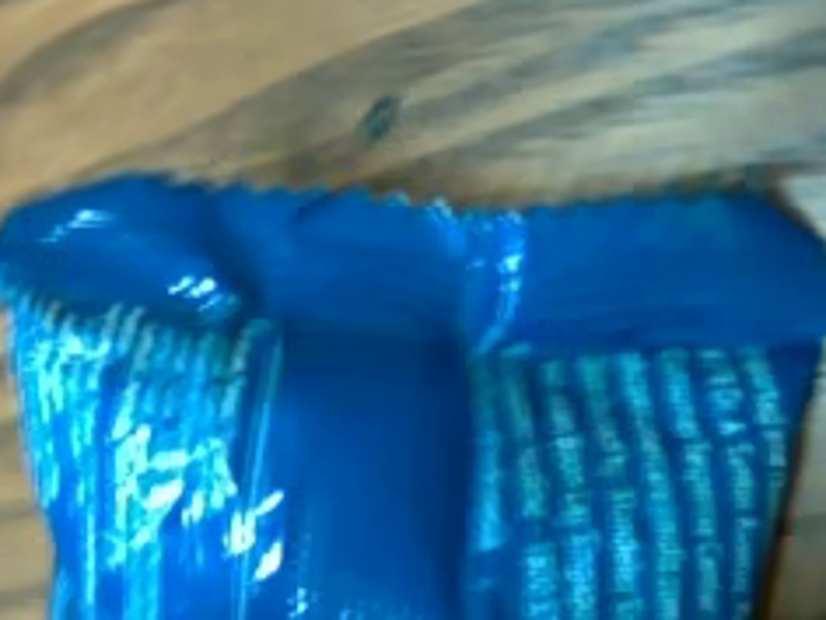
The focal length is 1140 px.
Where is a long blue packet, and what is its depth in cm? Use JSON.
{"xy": [414, 422], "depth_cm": 8.3}
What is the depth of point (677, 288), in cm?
8.7
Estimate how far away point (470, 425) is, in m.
0.08
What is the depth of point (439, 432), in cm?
8.2
